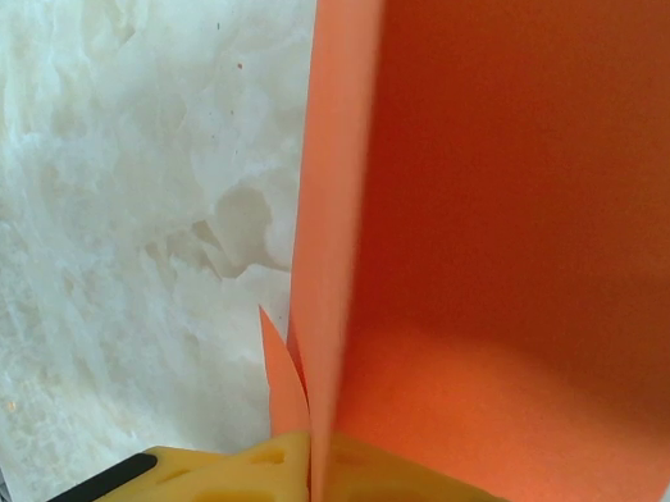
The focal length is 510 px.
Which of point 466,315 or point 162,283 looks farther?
point 162,283

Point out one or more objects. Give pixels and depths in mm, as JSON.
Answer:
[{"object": "orange paper sheet", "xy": [515, 246], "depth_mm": 91}]

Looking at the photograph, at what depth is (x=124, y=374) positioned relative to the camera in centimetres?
23.5

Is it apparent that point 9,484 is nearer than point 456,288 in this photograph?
No

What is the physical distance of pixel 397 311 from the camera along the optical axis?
105 mm

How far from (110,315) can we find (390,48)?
0.19 metres

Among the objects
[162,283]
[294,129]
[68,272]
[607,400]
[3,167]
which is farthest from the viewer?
[3,167]

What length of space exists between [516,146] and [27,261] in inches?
11.37

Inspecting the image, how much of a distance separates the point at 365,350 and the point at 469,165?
45mm

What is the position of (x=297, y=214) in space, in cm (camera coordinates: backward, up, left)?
(-13.5, 1.0, 1.0)

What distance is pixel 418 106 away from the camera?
0.300 feet

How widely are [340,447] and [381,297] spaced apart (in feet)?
0.11

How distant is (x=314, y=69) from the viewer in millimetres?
118

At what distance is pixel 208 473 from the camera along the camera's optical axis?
7.1cm

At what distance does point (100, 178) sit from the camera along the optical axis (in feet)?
0.65

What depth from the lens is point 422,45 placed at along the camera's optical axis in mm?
88

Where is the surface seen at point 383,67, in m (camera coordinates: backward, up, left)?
(-0.092, 0.033, -0.009)

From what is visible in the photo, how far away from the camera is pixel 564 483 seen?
10.0cm
